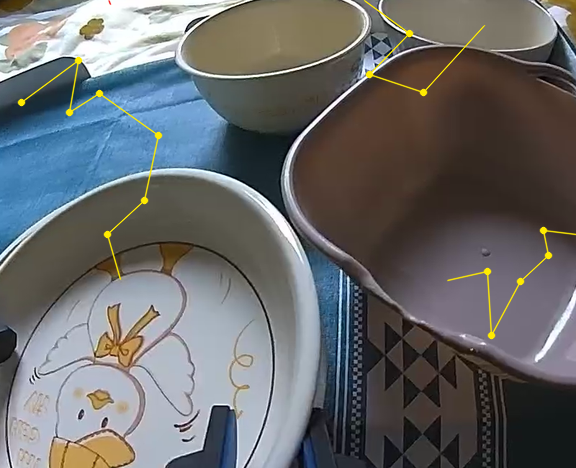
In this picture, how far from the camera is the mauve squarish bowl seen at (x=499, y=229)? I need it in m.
0.202
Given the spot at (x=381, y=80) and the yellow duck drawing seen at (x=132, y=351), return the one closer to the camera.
yellow duck drawing seen at (x=132, y=351)
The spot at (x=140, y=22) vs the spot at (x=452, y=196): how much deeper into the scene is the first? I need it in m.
0.663
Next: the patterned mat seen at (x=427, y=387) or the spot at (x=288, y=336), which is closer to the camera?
spot at (x=288, y=336)
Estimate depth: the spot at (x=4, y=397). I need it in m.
0.152
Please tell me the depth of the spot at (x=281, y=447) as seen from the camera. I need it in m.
0.091
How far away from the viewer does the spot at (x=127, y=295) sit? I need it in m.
0.171
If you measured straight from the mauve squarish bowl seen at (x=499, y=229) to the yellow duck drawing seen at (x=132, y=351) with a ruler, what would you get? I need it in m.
0.176
